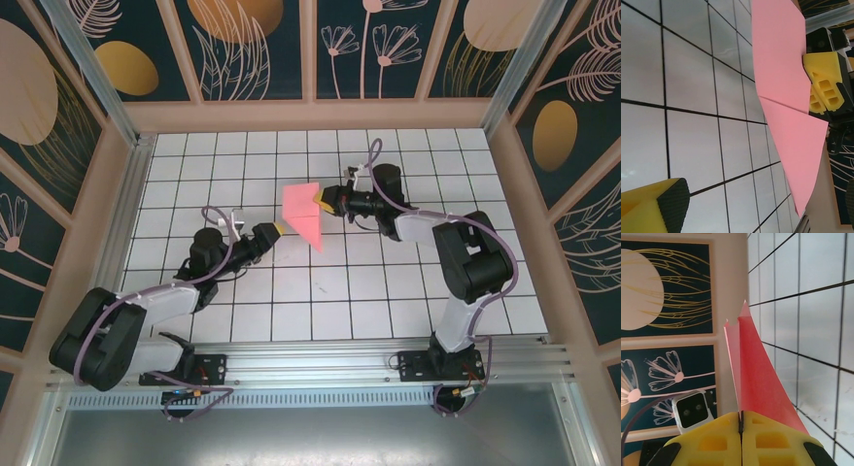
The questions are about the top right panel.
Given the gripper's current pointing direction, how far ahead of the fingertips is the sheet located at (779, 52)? about 0.079 m
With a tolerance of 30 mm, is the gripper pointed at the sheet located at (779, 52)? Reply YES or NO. NO
